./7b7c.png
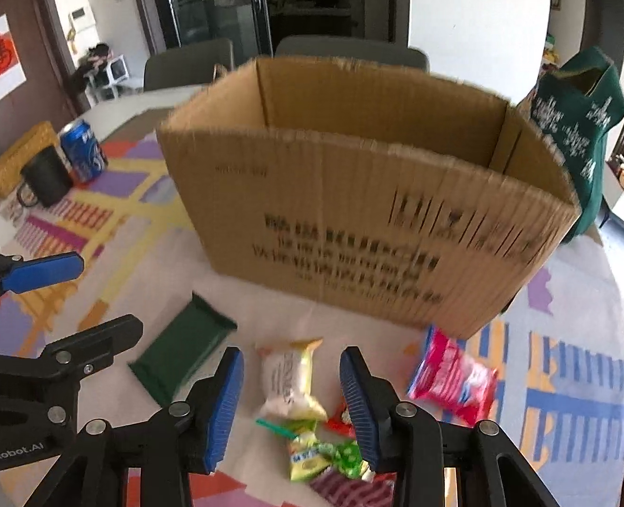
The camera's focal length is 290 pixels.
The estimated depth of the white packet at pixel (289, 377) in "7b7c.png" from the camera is 6.7 inches.
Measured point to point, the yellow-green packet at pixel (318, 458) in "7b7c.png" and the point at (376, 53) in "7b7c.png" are 27.8 inches apart.
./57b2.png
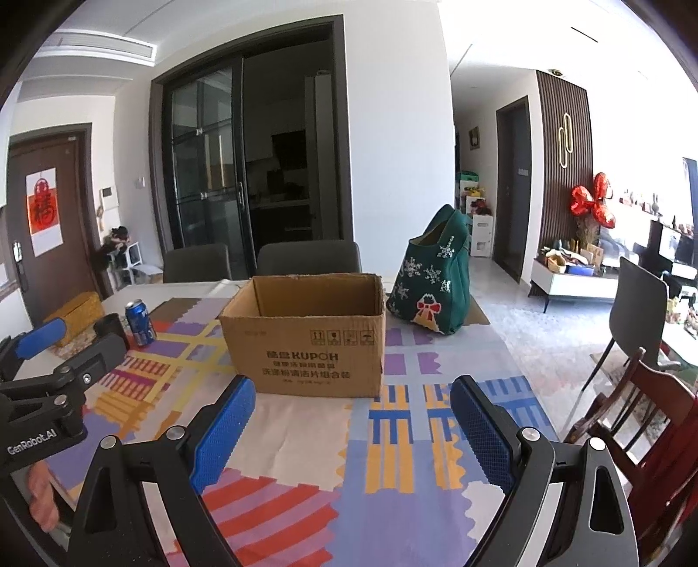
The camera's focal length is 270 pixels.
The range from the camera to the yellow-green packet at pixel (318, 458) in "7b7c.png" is 5.9 inches.
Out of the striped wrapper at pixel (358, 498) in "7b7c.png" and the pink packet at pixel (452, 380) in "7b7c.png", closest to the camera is the striped wrapper.
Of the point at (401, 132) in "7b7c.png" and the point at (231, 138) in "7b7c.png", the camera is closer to the point at (231, 138) in "7b7c.png".
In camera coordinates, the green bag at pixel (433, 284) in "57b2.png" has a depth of 20.0 inches.
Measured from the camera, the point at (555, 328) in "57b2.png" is 69.1 inches away.
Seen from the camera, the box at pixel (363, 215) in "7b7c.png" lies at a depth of 5.6 inches.
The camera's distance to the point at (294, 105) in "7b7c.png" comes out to 9.8 inches.
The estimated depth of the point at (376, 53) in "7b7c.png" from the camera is 20.8 inches.
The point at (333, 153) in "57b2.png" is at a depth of 58.8 inches.
